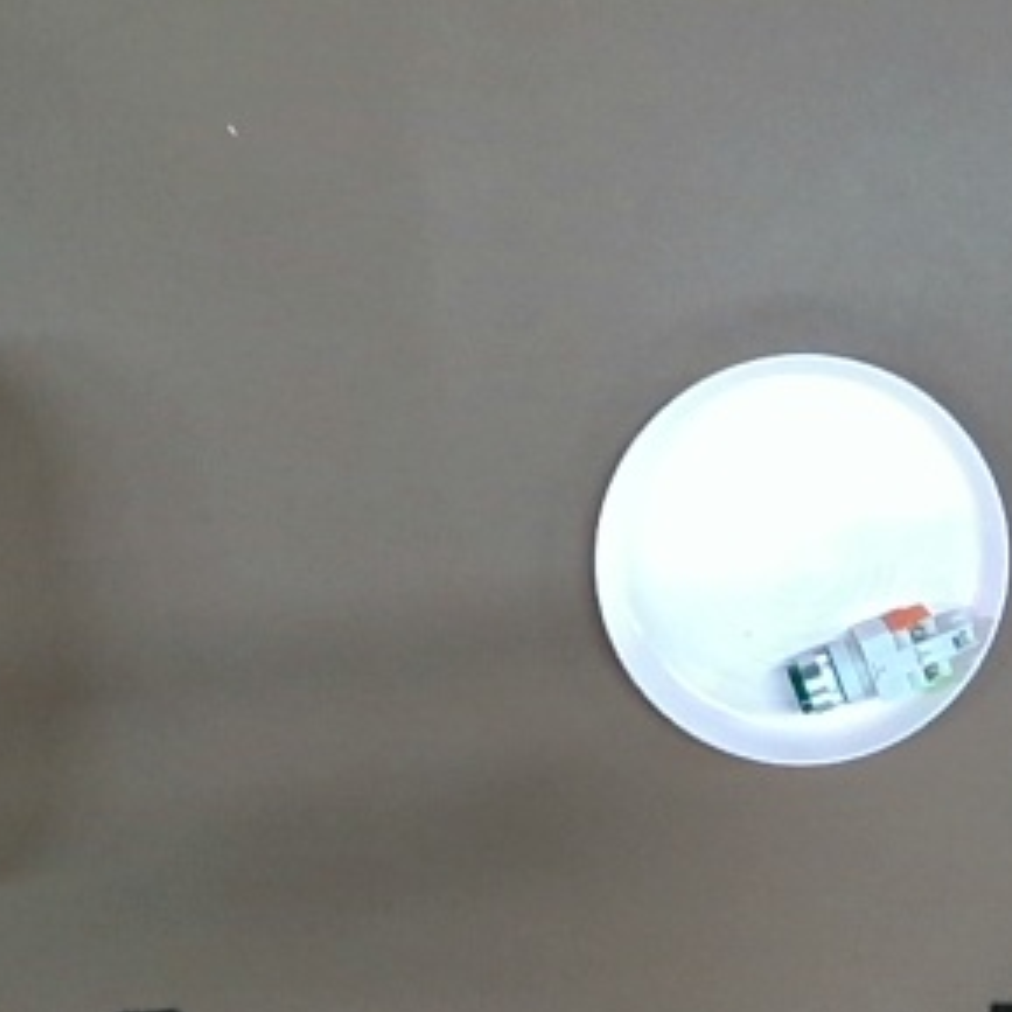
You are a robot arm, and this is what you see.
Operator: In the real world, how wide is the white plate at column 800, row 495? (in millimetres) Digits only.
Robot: 184
